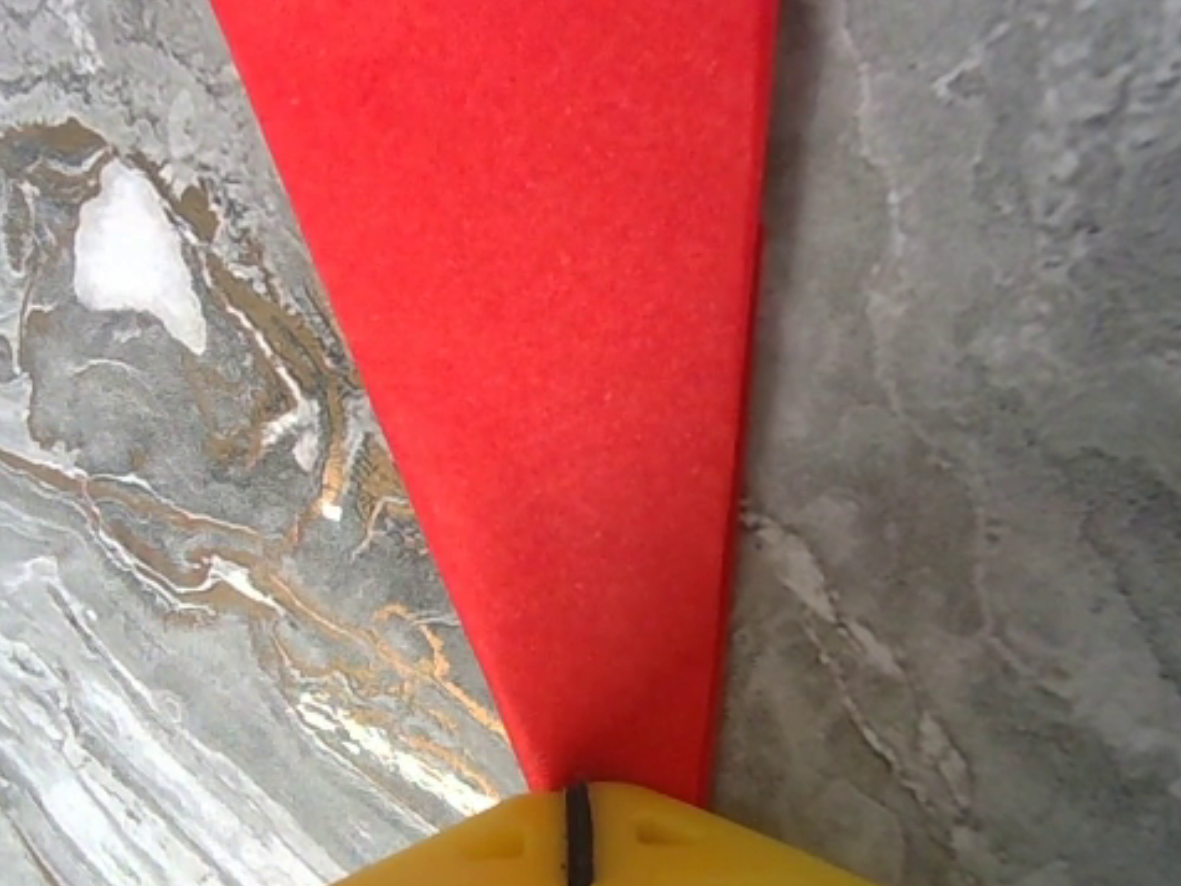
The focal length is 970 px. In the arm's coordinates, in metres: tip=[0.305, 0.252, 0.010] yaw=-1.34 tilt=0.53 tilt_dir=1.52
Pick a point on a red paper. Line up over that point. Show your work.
Red paper: at (509, 73)
Spot straight below the gripper: (593, 826)
Gap right in the picture ≈ -0.001 m
Gap up in the picture ≈ 0.068 m
Picture right, in the arm's axes = (cos(yaw), sin(yaw)) = (cos(-1.34), sin(-1.34)) = (0.229, -0.973)
Picture up, in the arm's axes = (-sin(yaw), cos(yaw)) = (0.973, 0.229)
Move = gap right * picture right + gap up * picture up = -0.001 * (0.229, -0.973) + 0.068 * (0.973, 0.229) = (0.066, 0.017) m
Goal = tip + move = (0.305, 0.252) + (0.066, 0.017) = (0.371, 0.269) m
Distance to move = sqrt(0.066^2 + 0.017^2) = 0.068 m
Already lined up (within 0.02 m)? 0.068 >= 0.02, so no
